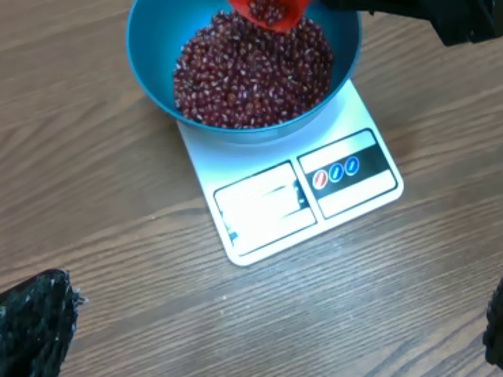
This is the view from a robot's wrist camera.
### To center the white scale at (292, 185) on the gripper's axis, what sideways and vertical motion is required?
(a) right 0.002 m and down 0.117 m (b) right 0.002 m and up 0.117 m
a

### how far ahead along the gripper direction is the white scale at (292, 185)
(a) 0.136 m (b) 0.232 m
b

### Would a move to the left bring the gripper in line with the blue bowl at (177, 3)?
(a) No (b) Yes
b

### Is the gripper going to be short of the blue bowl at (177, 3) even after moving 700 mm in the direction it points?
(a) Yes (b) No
b

